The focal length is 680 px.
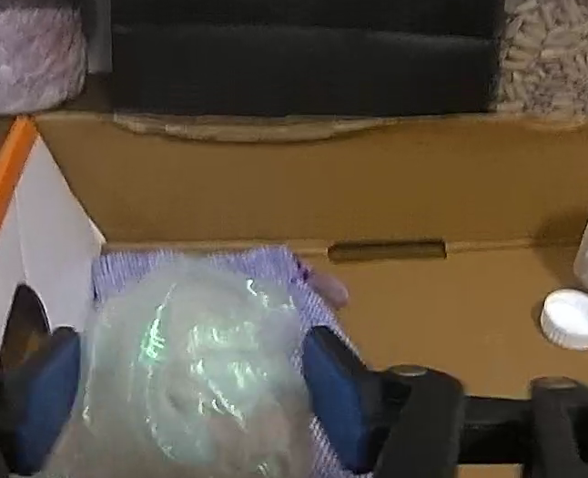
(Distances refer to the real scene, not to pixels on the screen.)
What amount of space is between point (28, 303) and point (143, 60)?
0.825ft

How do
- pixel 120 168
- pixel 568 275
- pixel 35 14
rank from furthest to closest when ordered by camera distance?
1. pixel 35 14
2. pixel 568 275
3. pixel 120 168

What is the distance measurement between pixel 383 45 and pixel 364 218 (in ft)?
0.546

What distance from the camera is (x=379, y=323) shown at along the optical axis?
11.16 inches

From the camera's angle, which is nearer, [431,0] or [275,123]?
[275,123]

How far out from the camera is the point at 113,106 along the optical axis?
17.15 inches

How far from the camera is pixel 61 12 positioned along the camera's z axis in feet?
1.396

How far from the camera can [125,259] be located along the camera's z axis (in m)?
0.283

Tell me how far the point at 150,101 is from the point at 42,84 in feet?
0.256

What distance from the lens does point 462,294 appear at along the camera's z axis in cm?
30.5

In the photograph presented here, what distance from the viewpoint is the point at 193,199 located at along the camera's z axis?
298 millimetres

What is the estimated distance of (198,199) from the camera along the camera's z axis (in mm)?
298

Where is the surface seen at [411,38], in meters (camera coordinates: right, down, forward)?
(0.081, -0.131, 0.434)

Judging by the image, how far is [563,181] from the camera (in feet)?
1.060

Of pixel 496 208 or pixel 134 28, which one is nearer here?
pixel 496 208

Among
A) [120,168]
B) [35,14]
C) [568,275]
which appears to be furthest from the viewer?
[35,14]

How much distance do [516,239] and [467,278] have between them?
1.76 inches

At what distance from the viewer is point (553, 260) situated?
0.330 meters

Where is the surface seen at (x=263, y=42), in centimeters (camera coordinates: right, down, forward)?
(-1.8, -12.6, 42.4)

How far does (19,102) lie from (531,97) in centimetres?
36.9

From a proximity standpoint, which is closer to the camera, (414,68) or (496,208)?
(496,208)

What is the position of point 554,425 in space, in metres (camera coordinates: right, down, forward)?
(0.037, 0.027, 0.089)
